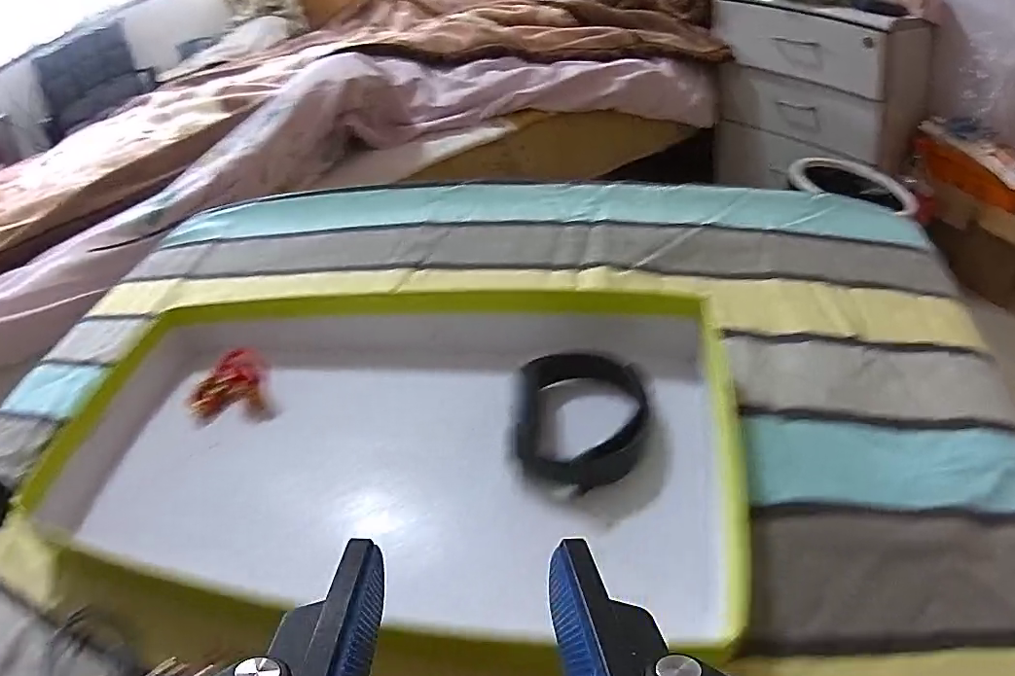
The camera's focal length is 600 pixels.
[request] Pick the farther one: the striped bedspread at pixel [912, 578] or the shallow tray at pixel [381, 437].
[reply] the shallow tray
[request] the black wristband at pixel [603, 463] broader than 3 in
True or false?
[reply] false
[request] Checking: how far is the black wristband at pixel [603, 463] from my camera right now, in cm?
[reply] 19.9 cm
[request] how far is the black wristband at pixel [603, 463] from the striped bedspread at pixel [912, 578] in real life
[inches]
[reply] 4.7 in
